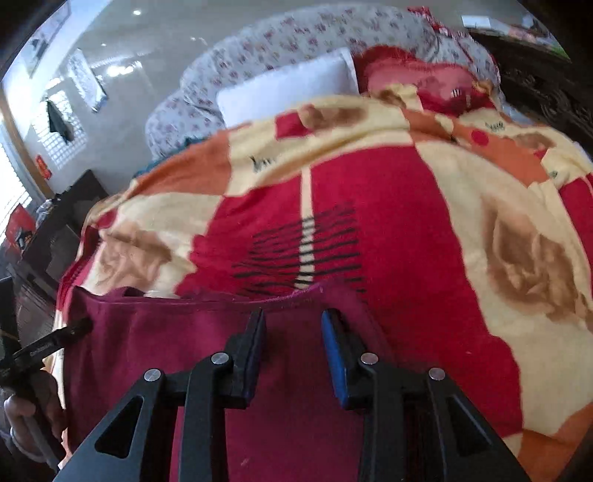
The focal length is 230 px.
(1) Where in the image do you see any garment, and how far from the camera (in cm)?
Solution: 178,341, 14cm
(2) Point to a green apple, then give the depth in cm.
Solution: I can't see the green apple here.
